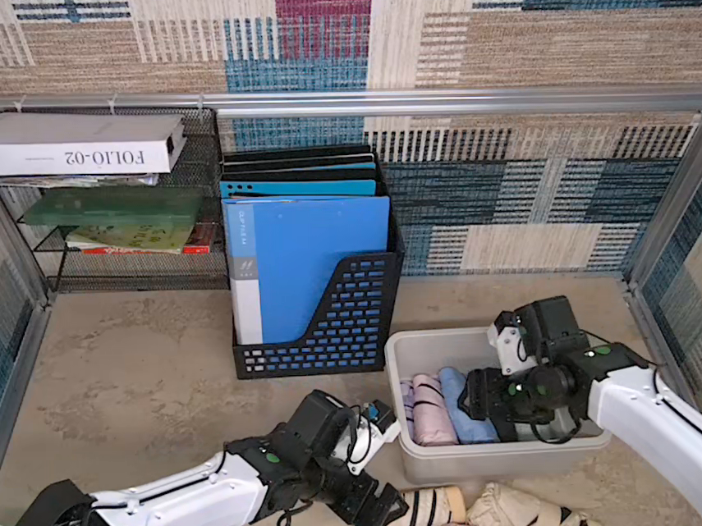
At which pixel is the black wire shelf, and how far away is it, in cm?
(90, 233), 102.6 cm
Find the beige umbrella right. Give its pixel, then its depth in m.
(497, 504), 0.875 m
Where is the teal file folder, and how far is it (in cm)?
(236, 187), 94.1 cm
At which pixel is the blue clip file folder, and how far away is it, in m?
(284, 253), 0.942 m
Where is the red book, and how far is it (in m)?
(200, 240), 1.025 m
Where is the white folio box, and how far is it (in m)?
(160, 139), 0.809 m
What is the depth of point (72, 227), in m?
1.03
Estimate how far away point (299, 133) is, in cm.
102.4
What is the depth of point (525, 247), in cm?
122.9
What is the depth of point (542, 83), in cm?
96.1
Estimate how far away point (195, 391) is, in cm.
107.2
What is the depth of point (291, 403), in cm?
105.5
